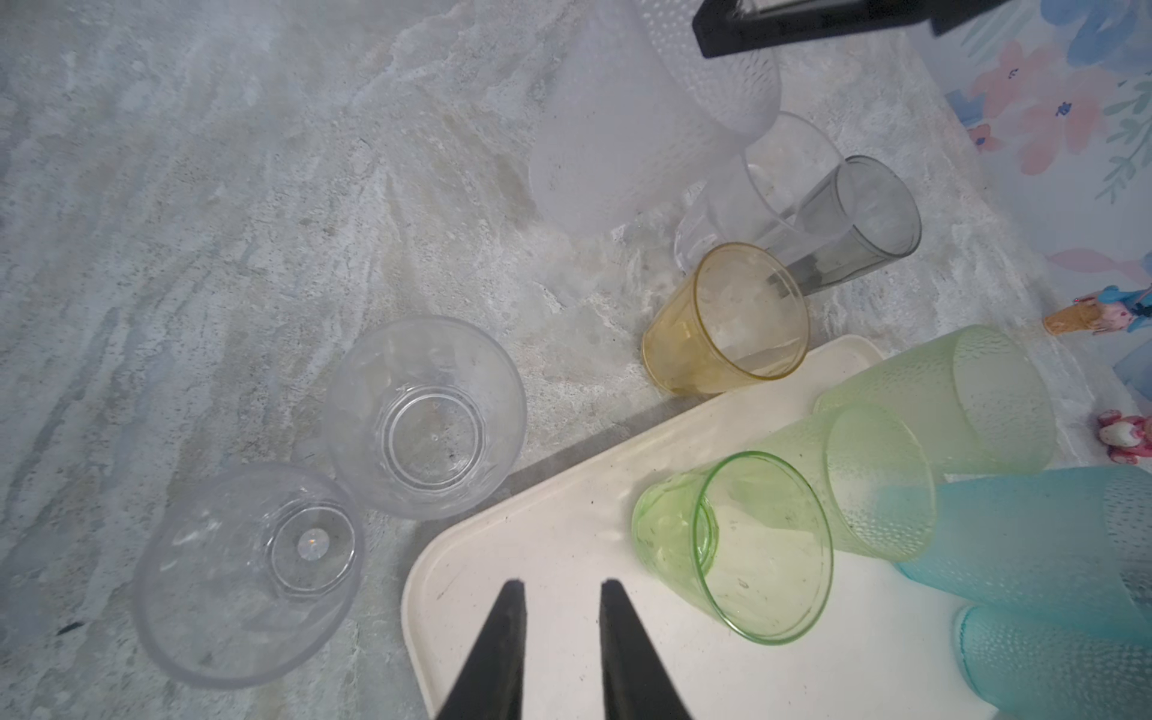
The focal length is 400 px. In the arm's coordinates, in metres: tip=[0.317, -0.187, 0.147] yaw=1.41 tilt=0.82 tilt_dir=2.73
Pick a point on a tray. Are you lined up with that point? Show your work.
Tray: at (870, 663)
Where the gripper would land, going straight down: (498, 554)
Error right in the picture ≈ 0.246 m
Error up in the picture ≈ -0.069 m
Picture right, in the arm's axes = (cos(yaw), sin(yaw)) = (cos(1.41), sin(1.41)) = (0.160, 0.987)
Picture up, in the arm's axes = (-sin(yaw), cos(yaw)) = (-0.987, 0.160)
Move = error right × picture right + error up × picture up = 0.246 × (0.160, 0.987) + (-0.069) × (-0.987, 0.160) = (0.107, 0.232) m
New position = tip + move = (0.317, -0.187) + (0.107, 0.232) = (0.424, 0.045) m
Distance to move = √(0.107² + 0.232²) = 0.255 m
Lined up (within 0.02 m)? 0.255 ≥ 0.02, so no
